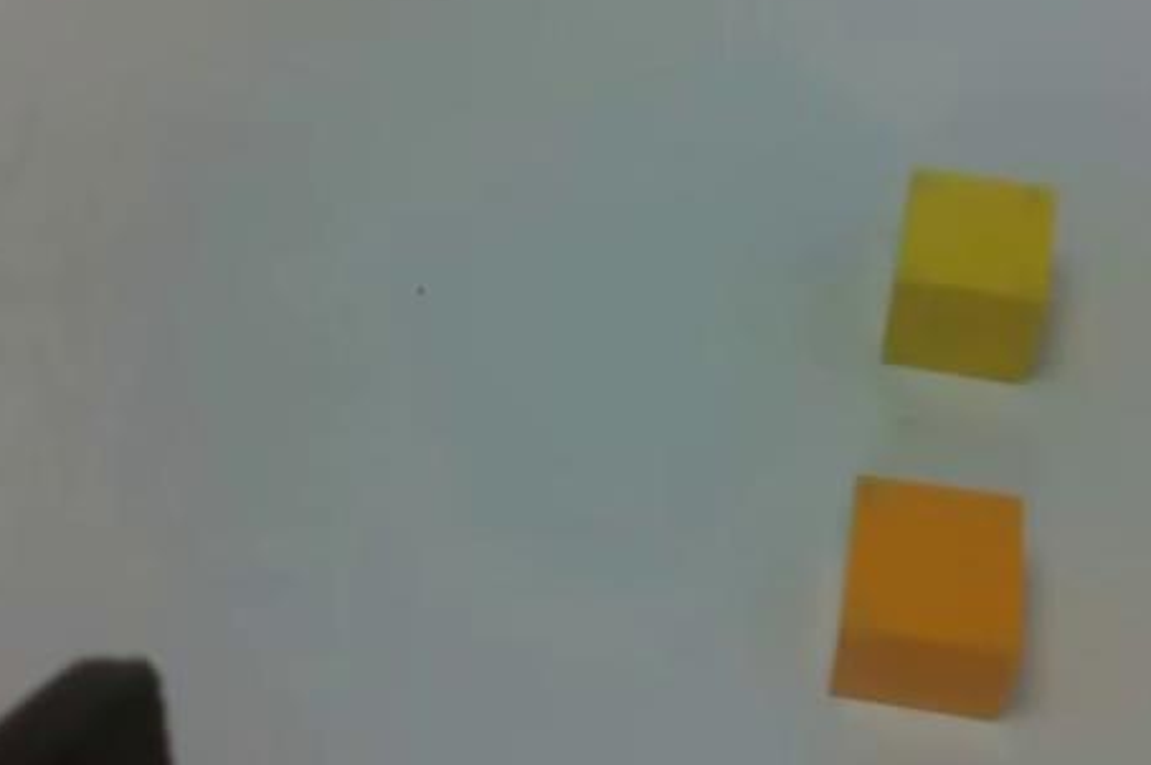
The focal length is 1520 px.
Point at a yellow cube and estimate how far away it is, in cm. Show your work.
Pixel: (974, 259)
Endpoints: (958, 374), (987, 181)
Size in pixels = sqrt((987 - 958)^2 + (374 - 181)^2) = 195 px
True size: about 5.4 cm
Depth = focal length * true size / size in pixels = 1520 * 5.4 / 195 = 42.1 cm
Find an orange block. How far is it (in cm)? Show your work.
Pixel: (929, 639)
Endpoints: (921, 707), (949, 489)
Size in pixels = sqrt((949 - 921)^2 + (707 - 489)^2) = 220 px
True size: about 5.2 cm
Depth = focal length * true size / size in pixels = 1520 * 5.2 / 220 = 35.9 cm
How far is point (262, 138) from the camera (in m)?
0.502
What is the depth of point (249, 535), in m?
0.409
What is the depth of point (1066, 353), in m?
0.435
